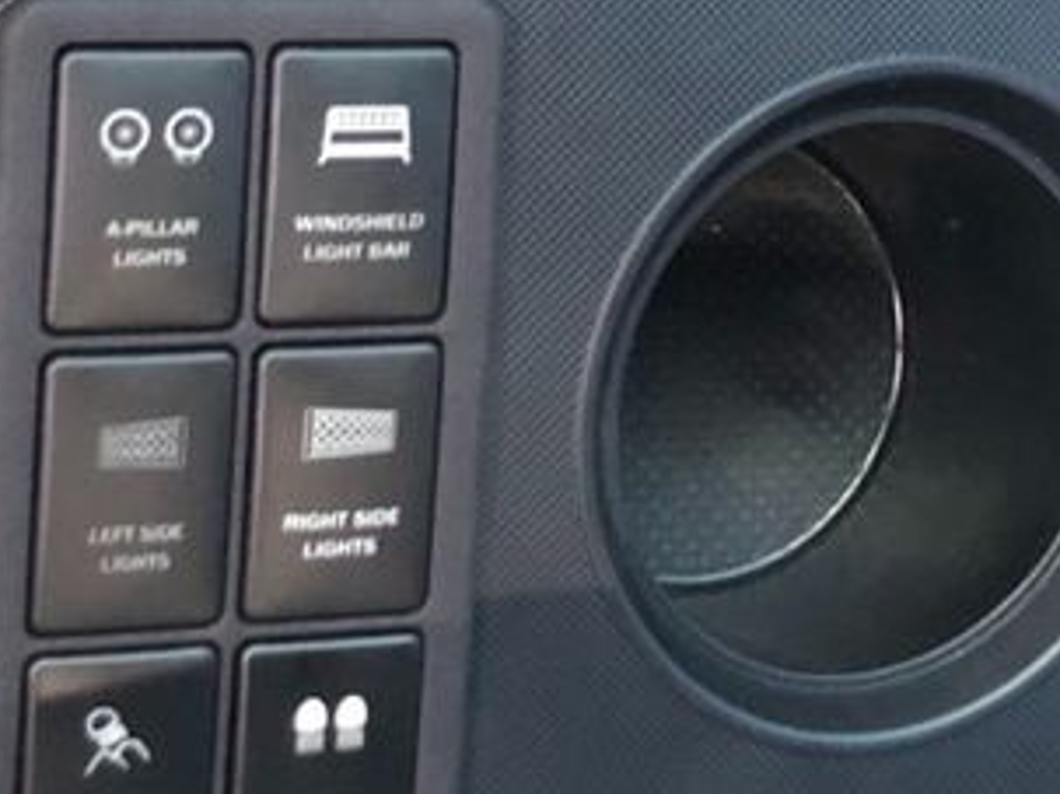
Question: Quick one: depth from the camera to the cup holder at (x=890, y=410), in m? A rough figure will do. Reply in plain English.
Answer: Looking through the camera, the cup holder at (x=890, y=410) is about 0.67 metres away.

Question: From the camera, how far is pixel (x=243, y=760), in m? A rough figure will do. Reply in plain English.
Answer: The estimated depth of pixel (x=243, y=760) from the camera is 0.59 metres.

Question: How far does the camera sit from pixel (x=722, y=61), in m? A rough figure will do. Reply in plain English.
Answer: The camera is separated from pixel (x=722, y=61) by 0.61 metres.

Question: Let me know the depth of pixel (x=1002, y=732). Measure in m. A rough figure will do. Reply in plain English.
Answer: Pixel (x=1002, y=732) appears at a camera distance of 0.63 metres.

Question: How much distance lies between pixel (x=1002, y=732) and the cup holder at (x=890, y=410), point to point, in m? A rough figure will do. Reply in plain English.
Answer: The direct distance between pixel (x=1002, y=732) and the cup holder at (x=890, y=410) works out to 0.06 metres.

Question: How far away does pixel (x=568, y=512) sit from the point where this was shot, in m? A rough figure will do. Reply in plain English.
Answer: From the viewpoint of this photo, pixel (x=568, y=512) is 0.60 metres away.

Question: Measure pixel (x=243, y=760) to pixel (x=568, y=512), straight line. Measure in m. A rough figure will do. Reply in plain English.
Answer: A string stretched from pixel (x=243, y=760) to pixel (x=568, y=512) would measure 0.05 metres.

